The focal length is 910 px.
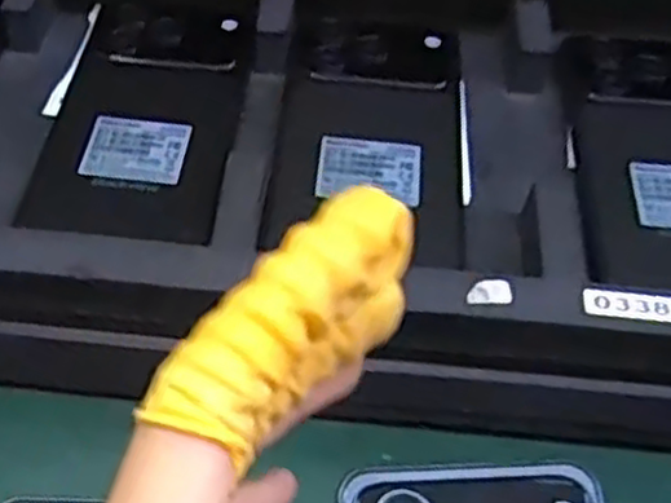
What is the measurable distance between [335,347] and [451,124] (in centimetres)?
23.0

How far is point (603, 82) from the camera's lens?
42.2 cm

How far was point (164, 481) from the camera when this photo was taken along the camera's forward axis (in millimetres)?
138

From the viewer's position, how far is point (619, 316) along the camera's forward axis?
0.313 metres

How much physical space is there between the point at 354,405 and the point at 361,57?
0.533 feet

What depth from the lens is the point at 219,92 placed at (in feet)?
1.327

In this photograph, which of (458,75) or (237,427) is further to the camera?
(458,75)

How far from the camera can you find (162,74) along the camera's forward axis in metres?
0.404

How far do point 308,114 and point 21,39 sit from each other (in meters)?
0.144

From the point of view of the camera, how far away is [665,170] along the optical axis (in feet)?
1.254

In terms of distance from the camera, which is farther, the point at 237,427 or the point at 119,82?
the point at 119,82

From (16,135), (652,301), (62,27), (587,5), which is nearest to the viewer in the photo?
(652,301)

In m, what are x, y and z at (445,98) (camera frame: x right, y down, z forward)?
(0.046, -0.065, 0.408)

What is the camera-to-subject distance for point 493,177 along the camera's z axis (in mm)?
387

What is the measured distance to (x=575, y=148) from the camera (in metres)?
0.399

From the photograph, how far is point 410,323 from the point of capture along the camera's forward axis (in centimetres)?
31.8

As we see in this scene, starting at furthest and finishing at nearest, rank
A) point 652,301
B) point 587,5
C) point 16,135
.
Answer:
point 587,5
point 16,135
point 652,301

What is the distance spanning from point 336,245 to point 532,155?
10.39 inches

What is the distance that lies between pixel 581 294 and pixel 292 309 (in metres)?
0.193

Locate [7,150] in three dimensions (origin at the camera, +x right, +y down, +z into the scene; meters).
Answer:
(-0.142, -0.044, 0.385)

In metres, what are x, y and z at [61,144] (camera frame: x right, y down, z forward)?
(-0.113, -0.044, 0.368)

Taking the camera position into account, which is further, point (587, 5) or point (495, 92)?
point (587, 5)
